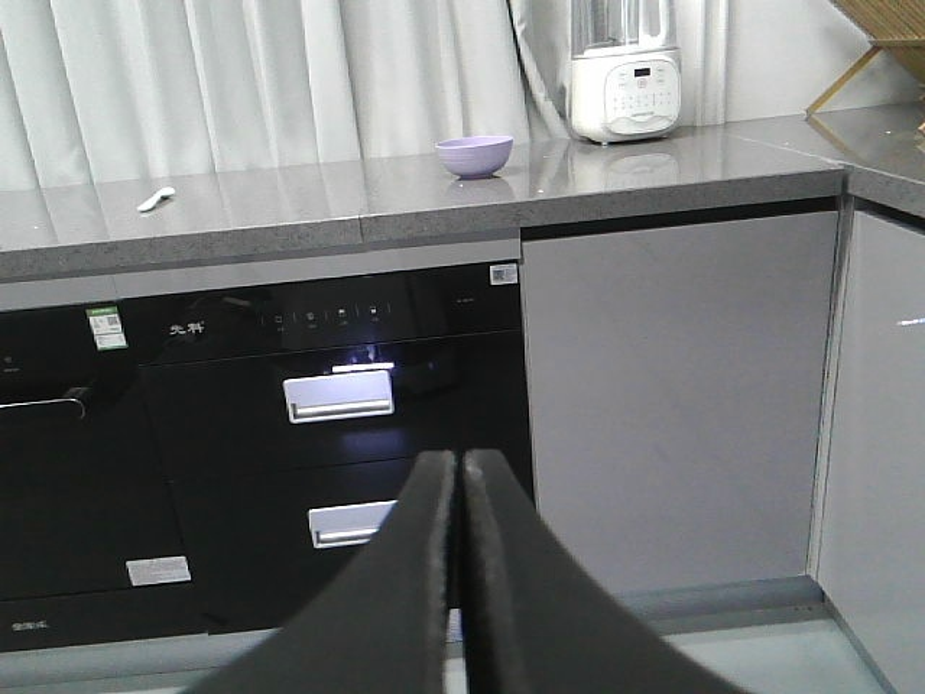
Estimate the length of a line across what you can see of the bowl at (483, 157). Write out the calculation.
Actual size ≈ 11.4 cm
Endpoints: (440, 157), (508, 157)
Size in the image = 508 − 440 = 68 px
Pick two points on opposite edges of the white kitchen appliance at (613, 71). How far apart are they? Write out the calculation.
Actual size ≈ 20.8 cm
Endpoints: (573, 71), (680, 71)
Size in the image = 680 − 573 = 107 px
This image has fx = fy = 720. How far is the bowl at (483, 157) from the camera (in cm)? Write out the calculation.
Distance from the camera = focal length × actual size ÷ size in the image = 720 × 11.4 ÷ 68 = 120.7 cm
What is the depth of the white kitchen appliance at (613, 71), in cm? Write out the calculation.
Distance from the camera = focal length × actual size ÷ size in the image = 720 × 20.8 ÷ 107 = 140.0 cm
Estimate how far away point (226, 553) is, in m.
1.240
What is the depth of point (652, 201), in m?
1.028
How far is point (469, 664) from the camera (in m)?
0.103
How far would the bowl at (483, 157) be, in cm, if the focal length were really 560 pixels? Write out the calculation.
Distance from the camera = focal length × actual size ÷ size in the image = 560 × 11.4 ÷ 68 = 93.9 cm
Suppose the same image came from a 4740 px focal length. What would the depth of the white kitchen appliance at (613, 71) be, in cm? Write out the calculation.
Distance from the camera = focal length × actual size ÷ size in the image = 4740 × 20.8 ÷ 107 = 921.4 cm
